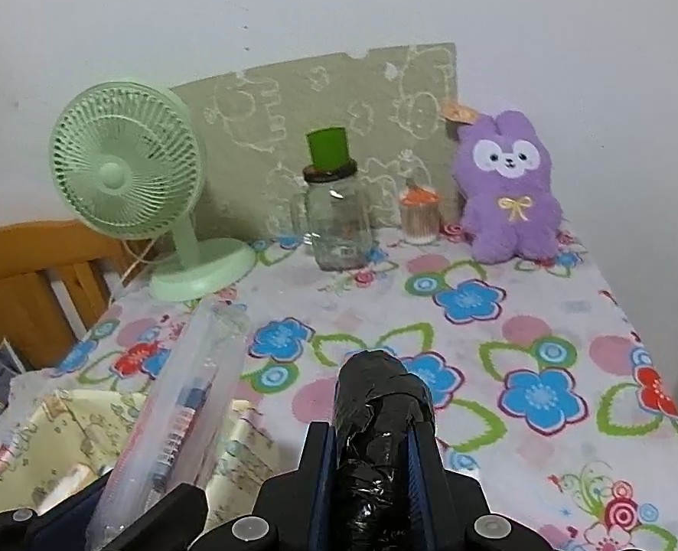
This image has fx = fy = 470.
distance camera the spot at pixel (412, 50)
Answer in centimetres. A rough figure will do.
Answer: Roughly 62 centimetres from the viewpoint.
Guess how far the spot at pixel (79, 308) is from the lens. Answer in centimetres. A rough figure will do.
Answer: I'd say 90 centimetres.
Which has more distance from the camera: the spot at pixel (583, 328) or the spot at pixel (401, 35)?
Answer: The spot at pixel (401, 35) is more distant.
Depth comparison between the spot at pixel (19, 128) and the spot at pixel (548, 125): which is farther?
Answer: The spot at pixel (19, 128) is further.
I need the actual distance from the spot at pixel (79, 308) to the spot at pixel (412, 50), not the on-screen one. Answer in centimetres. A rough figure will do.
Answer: Around 81 centimetres, point to point.
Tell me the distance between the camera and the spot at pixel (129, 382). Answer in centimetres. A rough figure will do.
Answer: Looks like 50 centimetres.
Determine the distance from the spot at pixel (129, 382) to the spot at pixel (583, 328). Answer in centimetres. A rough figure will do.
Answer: About 51 centimetres, straight-line.
